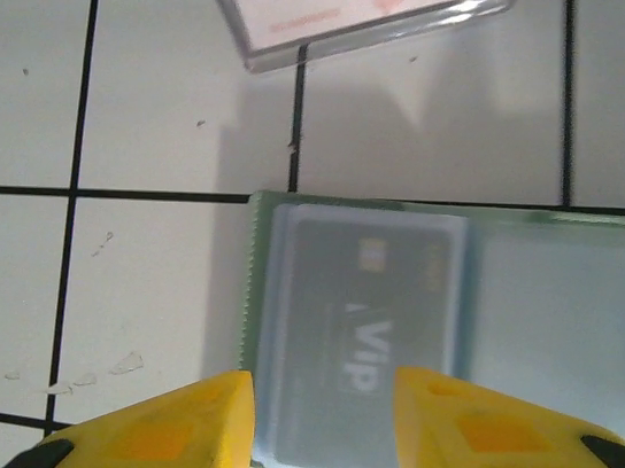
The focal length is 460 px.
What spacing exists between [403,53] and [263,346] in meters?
0.126

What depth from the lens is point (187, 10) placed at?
0.638 feet

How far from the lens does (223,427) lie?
0.227ft

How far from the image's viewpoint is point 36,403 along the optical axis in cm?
19.4

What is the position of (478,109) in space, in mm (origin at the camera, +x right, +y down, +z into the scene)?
(62, -46, 168)

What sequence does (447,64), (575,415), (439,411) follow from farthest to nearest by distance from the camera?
1. (447,64)
2. (575,415)
3. (439,411)

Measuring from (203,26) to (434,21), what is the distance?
9.6 centimetres

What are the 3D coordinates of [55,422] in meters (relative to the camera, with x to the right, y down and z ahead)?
(-0.109, 0.080, 0.192)

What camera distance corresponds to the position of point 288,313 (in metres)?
0.168

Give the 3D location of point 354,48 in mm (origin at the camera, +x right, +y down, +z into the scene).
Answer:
(17, -73, 178)

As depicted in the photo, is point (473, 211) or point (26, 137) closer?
point (473, 211)

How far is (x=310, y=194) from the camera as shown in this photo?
0.177 m

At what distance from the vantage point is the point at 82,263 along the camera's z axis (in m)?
0.195

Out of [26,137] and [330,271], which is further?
[26,137]

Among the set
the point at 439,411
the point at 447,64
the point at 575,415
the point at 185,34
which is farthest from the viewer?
the point at 185,34

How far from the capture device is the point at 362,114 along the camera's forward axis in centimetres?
17.6

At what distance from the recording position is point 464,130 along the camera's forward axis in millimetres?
168

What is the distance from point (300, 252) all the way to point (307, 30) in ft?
0.277

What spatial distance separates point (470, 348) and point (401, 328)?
0.024m

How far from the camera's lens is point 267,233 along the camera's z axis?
176 mm

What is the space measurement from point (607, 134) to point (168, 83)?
0.566 ft

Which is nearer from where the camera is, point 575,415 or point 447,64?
point 575,415
